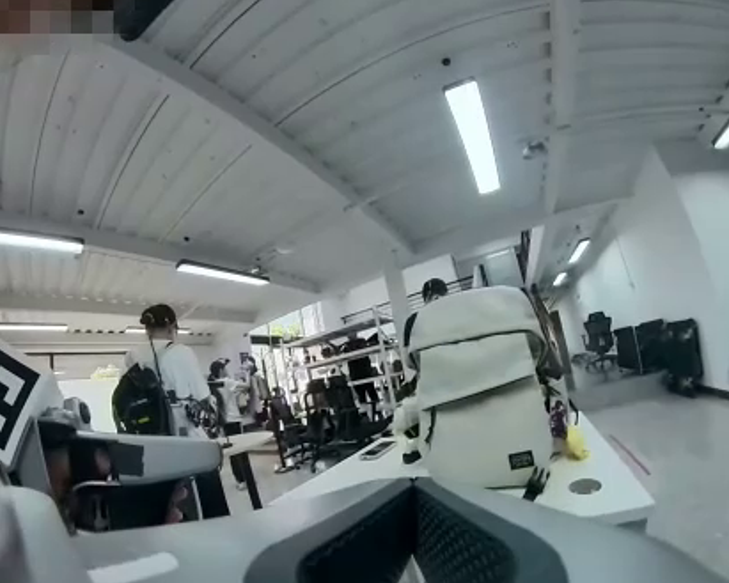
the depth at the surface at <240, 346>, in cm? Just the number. 516
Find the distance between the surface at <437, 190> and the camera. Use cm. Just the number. 285
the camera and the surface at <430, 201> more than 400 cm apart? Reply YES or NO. NO
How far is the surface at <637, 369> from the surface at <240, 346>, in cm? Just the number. 672
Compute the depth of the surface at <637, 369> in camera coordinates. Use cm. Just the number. 231
